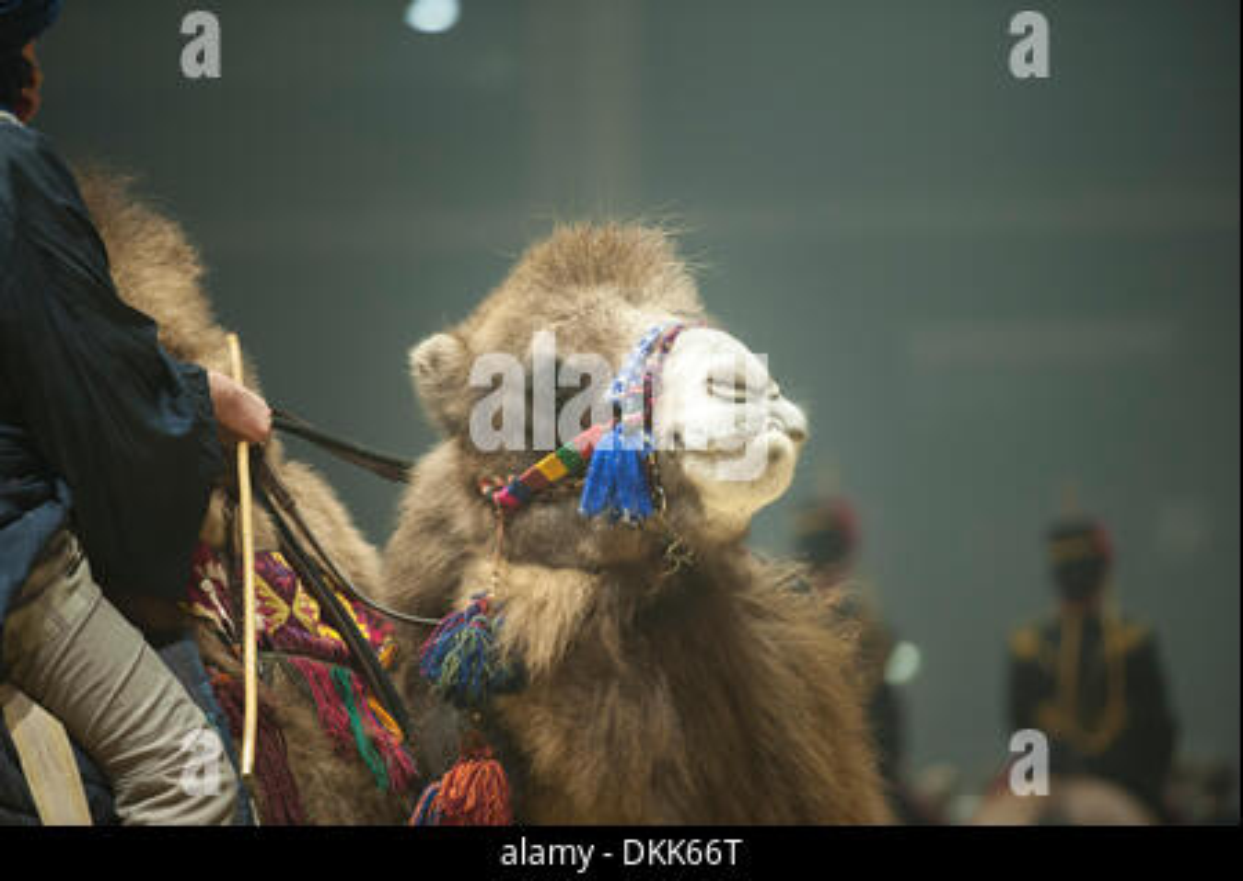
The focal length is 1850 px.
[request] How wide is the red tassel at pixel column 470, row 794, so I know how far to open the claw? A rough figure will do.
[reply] Approx. 0.1 metres
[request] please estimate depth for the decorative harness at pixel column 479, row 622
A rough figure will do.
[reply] Approx. 2.5 metres
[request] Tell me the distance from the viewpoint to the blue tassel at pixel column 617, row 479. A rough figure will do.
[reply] Approx. 2.4 metres
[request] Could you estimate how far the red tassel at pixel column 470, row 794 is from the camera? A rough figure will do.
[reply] Approx. 2.5 metres
